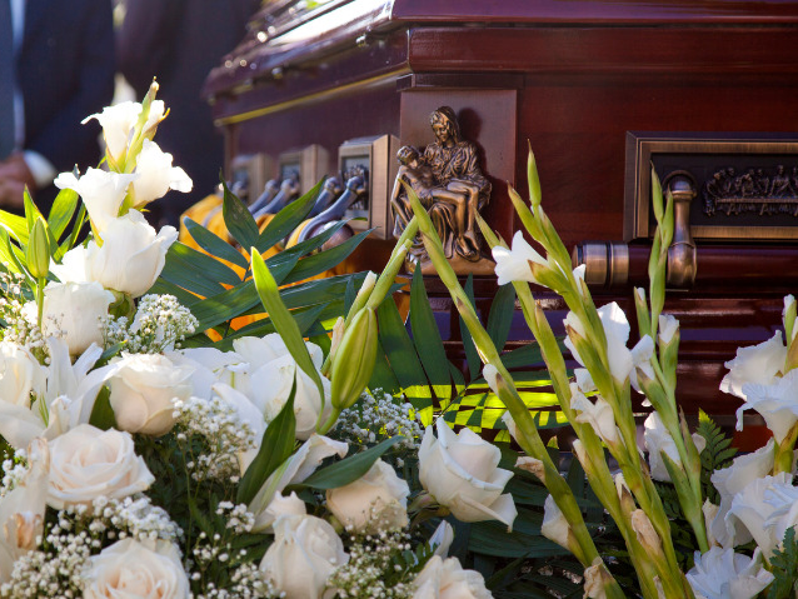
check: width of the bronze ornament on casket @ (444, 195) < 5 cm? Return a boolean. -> False
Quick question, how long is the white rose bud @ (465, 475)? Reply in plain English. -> I'd say 7.5 cm.
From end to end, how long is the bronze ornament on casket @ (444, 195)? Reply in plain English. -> That's around 14.3 cm.
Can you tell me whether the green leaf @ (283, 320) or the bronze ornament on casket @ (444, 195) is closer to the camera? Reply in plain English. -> The green leaf is nearer.
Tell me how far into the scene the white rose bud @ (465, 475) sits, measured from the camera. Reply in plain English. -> I'd estimate 90.3 cm.
